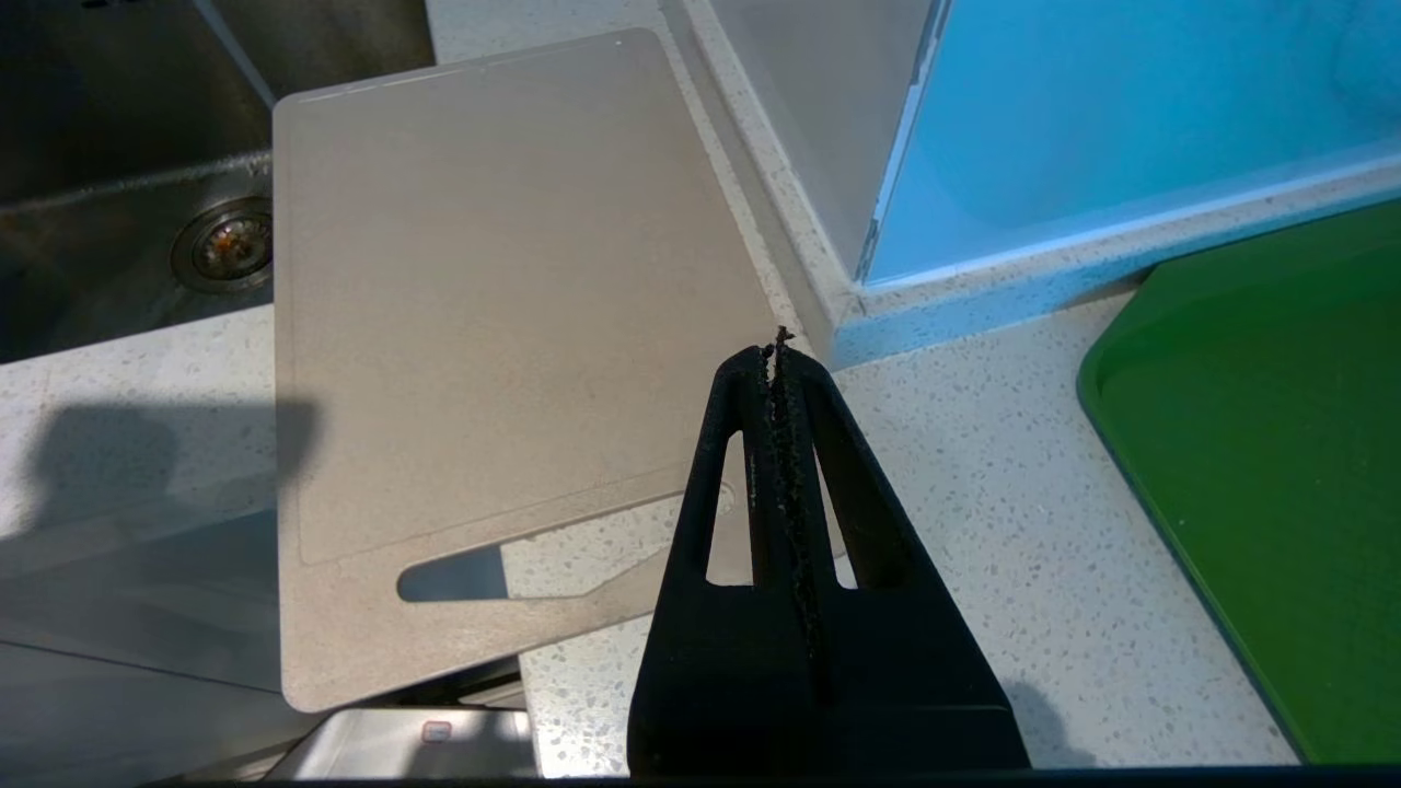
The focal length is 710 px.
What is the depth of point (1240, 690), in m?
0.28
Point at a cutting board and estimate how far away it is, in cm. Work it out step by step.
Pixel: (522, 299)
Edge pixels: (297, 404), (771, 313)
Size in pixels = √((771 - 297)² + (404 - 313)²) = 483 px
Real size ≈ 23.9 cm
Depth = focal length · real size / size in pixels = 710 · 23.9 / 483 = 35.1 cm
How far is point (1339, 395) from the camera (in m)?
0.34
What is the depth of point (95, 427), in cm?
33.8
